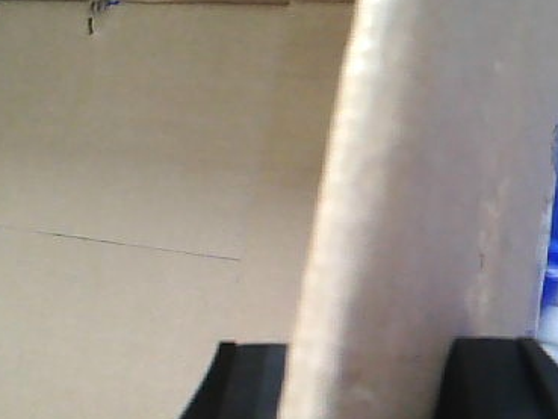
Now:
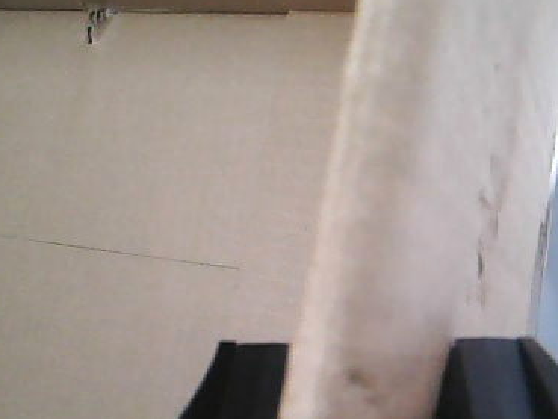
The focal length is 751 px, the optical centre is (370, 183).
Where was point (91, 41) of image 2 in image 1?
[92, 32]
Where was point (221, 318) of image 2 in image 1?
[223, 310]
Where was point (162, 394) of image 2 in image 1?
[162, 390]
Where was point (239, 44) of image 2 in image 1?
[240, 41]
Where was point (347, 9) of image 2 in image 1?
[349, 1]
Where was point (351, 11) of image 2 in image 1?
[352, 5]
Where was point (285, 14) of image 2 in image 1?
[286, 5]
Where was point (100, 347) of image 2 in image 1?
[100, 343]
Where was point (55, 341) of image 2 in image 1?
[54, 337]
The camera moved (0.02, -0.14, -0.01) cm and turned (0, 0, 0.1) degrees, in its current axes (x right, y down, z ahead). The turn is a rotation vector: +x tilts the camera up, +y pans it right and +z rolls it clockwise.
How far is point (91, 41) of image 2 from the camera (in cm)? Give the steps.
In image 1: (92, 32)
Lens distortion: small
With the camera's turn undone = (92, 32) rotated by (0, 0, -0.1) degrees = (92, 32)
Disparity in y = 32 − 41 = -9 px, too small to triangulate
Depth by eye ≈ 40.8 cm
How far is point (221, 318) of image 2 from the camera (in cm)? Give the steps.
In image 1: (223, 310)
Lens distortion: small
With the camera's turn undone = (223, 310) rotated by (0, 0, -0.1) degrees = (223, 310)
Disparity in y = 310 − 318 = -8 px, too small to triangulate
Depth by eye ≈ 35.2 cm
